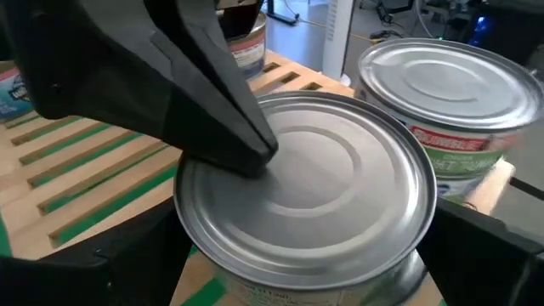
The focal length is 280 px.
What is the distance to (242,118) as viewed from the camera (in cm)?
9.0

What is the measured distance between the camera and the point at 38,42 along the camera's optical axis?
74 mm

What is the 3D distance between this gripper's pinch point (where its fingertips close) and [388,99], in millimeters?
63

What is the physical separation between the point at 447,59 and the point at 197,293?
178 mm

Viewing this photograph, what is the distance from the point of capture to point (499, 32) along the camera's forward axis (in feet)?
6.32

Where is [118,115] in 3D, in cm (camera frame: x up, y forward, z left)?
(1.3, 9.1, 5.2)

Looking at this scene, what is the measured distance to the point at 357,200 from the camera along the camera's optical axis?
85 mm

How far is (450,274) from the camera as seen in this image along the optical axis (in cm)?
8.1

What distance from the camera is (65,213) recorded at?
16.1cm

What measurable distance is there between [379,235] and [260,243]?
0.109ft

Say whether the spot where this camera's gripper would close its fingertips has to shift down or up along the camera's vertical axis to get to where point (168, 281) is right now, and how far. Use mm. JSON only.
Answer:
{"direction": "down", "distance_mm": 21}

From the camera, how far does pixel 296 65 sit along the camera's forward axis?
0.27 m

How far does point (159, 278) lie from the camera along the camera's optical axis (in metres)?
0.08

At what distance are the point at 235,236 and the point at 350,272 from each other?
0.106ft

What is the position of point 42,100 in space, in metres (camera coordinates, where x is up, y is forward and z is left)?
(0.017, 0.088, 0.075)

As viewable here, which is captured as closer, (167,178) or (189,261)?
(189,261)

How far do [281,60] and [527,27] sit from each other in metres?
2.39

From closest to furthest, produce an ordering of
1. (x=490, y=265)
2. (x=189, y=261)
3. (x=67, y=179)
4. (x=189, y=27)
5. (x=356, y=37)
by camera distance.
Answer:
1. (x=490, y=265)
2. (x=189, y=27)
3. (x=189, y=261)
4. (x=67, y=179)
5. (x=356, y=37)

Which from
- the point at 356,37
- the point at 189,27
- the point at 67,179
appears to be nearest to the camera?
the point at 189,27

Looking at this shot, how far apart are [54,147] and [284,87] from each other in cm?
18.6

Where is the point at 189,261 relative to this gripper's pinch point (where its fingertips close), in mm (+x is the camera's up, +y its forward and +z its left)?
(-36, 31, 54)

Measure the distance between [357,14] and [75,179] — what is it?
3.04m

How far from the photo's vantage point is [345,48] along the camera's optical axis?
170.4 centimetres

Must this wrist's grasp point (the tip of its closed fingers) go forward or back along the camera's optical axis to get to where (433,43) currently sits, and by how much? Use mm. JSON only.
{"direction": "forward", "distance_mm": 50}

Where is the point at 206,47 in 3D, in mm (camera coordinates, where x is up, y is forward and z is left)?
(36, 94, 23)

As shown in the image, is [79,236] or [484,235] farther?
[79,236]

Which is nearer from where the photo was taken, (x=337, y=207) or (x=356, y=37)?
(x=337, y=207)
